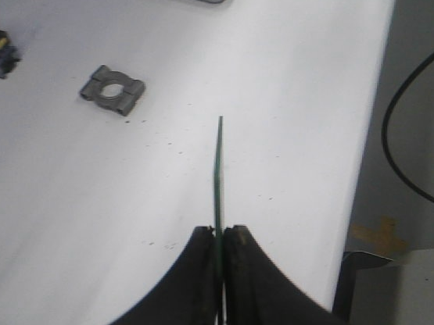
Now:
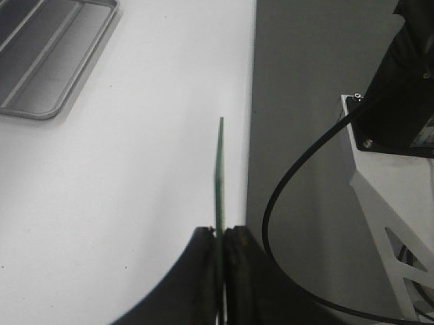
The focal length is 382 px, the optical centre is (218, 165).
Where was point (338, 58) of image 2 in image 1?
out of view
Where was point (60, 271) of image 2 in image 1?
[227, 113]
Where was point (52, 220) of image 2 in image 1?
[219, 78]
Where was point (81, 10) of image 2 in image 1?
out of view
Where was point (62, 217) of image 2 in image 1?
[227, 77]
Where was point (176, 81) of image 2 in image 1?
out of view
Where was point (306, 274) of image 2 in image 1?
[405, 201]
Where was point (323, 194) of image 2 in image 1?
out of view
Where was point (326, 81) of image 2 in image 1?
out of view
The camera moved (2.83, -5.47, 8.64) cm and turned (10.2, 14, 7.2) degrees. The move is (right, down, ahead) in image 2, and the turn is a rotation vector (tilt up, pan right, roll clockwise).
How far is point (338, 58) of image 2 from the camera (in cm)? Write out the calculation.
Same point in image 1: out of view, so can't triangulate
Estimated depth ~ 188.4 cm
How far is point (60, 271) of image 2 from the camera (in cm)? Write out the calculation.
Same point in image 1: (227, 113)
Lens distortion: small
Corrected for the turn = (227, 113) rotated by (-10.2, -14, -7.2) degrees = (130, 186)
Disparity in y = 186 - 271 = -85 px
Pixels from centre = 186 - 165 = 21 px
Depth = (focal length * move down - pixels from centre * move ahead) / disparity = (382 * (-5.47) - 21 * 8.64) / (-85) = (-2089.54 - 181.44) / (-85) = -2270.98 / (-85) = 26.7 cm
